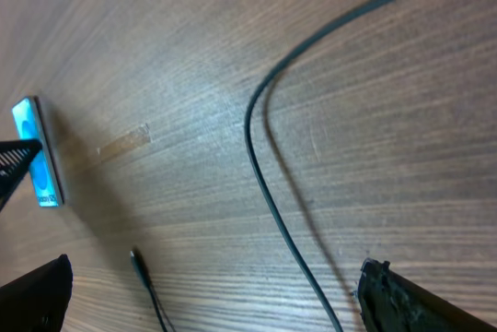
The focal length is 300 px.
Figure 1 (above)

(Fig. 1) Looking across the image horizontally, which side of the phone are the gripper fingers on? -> right
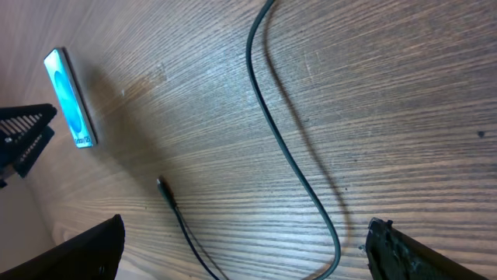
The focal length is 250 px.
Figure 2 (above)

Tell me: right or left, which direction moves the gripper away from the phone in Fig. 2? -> right
